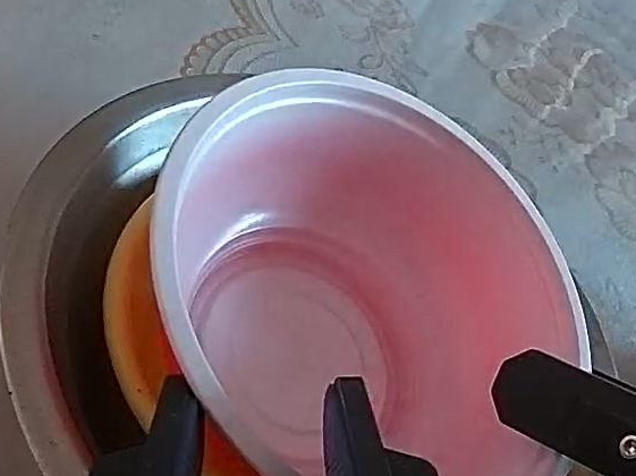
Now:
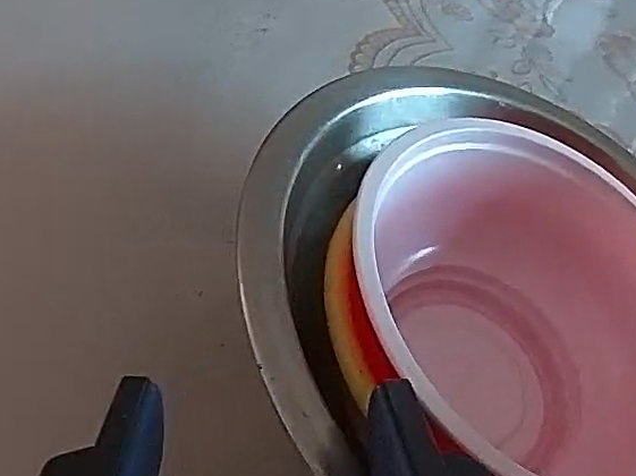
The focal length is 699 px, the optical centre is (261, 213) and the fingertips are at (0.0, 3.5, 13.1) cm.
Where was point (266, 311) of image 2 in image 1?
[22, 335]
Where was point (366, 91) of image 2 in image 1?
[182, 93]
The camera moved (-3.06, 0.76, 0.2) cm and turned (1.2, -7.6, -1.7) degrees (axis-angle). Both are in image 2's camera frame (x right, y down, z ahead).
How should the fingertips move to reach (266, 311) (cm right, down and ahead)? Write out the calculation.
Match in image 1: (22, 335)
Lens distortion: too large to triangulate
Depth by eye ≈ 13.5 cm
Right of the camera = (x − centre x) × depth ÷ focal length = (266 − 261) × 13.5 ÷ 699 = 0.1 cm
Down from the camera = (y − centre y) × depth ÷ focal length = (311 − 213) × 13.5 ÷ 699 = 1.9 cm
Offset = (right, down, depth) − fingertips = (0.1, 1.9, 13.5) − (0.0, 3.5, 13.1) = (0.1, -1.6, 0.4) cm
If I closed now, would that point be between the fingertips? maybe
